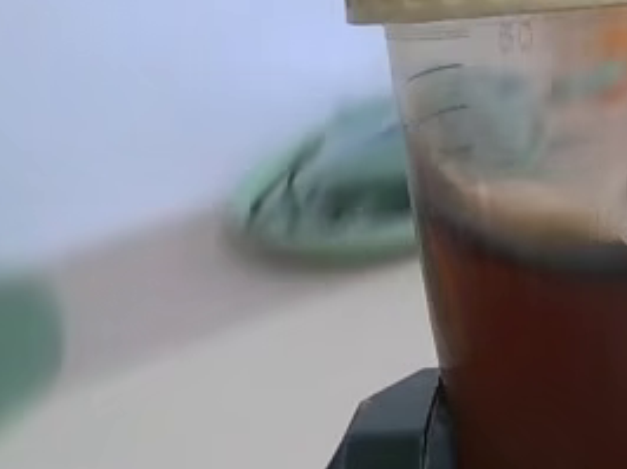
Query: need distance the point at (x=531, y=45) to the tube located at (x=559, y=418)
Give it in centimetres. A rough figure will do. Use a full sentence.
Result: From the point at (x=531, y=45) to the tube located at (x=559, y=418) it is 3 cm.
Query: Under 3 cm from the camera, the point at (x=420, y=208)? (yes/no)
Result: No.
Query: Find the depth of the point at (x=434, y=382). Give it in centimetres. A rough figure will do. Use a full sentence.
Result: The depth at the point at (x=434, y=382) is 9 cm.
